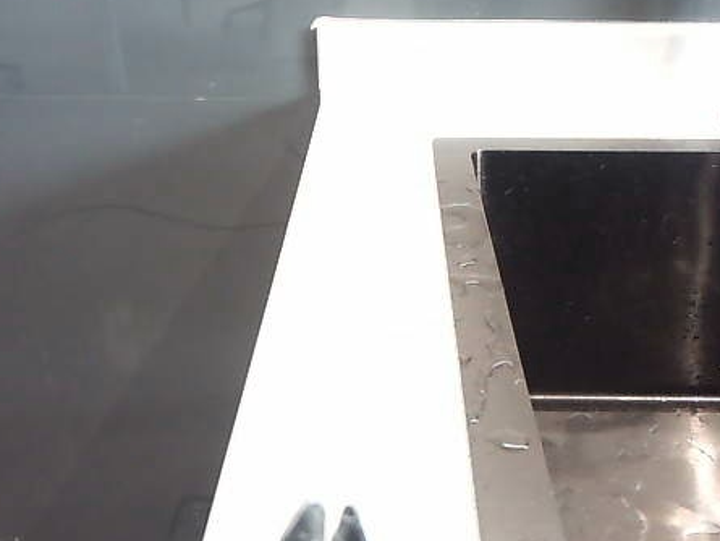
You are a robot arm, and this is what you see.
Question: What distance separates the surface at (x=156, y=465) from the camera? Roughly is fine.
Answer: It's about 830 millimeters away.

Question: Check which of the surface at (x=516, y=477) and the surface at (x=570, y=107) is farther from the camera.
Answer: The surface at (x=570, y=107).

Question: Would you say the surface at (x=212, y=313) sits under 2000 millimeters away from the camera? Return a boolean.
Answer: true

Question: Estimate depth: the surface at (x=615, y=182). Roughly is fine.
Answer: Estimated at 485 millimeters.

Question: Is the surface at (x=531, y=212) more in the foreground than the surface at (x=152, y=12)? Return a boolean.
Answer: true

